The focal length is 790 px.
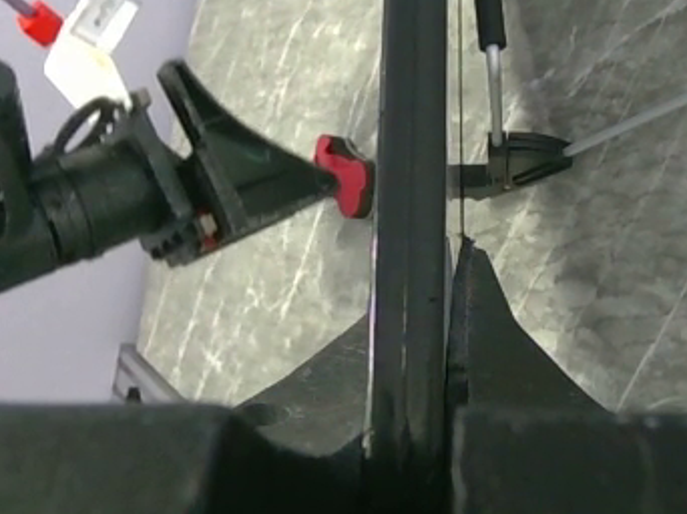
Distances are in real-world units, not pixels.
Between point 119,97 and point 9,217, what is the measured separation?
8.8 cm

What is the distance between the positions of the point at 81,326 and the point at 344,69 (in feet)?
1.55

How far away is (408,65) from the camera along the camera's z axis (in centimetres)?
8.7

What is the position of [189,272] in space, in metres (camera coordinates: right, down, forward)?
(-0.142, 0.012, 0.783)

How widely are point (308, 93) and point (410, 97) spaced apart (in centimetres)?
53.7

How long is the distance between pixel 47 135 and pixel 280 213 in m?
0.45

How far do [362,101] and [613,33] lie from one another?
22.0 cm

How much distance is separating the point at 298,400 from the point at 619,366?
0.960 feet

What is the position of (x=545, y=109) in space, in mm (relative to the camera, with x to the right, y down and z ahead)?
(103, -75, 390)

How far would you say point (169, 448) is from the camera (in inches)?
1.39

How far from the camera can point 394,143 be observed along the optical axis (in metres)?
0.09

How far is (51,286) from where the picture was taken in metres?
0.87

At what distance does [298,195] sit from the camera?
0.47m

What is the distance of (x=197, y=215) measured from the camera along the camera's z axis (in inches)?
17.36

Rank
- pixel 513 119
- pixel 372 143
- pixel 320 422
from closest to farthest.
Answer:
pixel 320 422
pixel 513 119
pixel 372 143

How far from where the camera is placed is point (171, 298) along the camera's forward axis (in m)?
0.82

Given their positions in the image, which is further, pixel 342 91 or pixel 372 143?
pixel 342 91

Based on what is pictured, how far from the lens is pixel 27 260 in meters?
0.41

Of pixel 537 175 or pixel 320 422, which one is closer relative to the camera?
pixel 320 422

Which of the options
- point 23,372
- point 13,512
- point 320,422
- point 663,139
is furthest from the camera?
point 23,372

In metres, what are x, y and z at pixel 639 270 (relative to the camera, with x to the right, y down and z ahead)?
(0.131, 0.007, 0.336)

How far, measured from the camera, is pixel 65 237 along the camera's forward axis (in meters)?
0.42

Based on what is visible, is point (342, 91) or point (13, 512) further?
point (342, 91)
